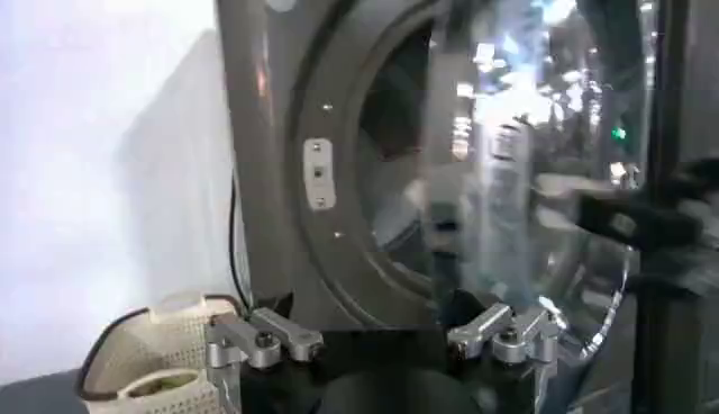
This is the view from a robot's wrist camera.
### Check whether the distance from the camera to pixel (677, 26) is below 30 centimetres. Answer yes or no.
no

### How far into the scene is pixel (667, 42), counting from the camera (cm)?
58.5

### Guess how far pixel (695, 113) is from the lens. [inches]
23.5

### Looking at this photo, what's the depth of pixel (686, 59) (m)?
0.589

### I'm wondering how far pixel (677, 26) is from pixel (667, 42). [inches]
1.0

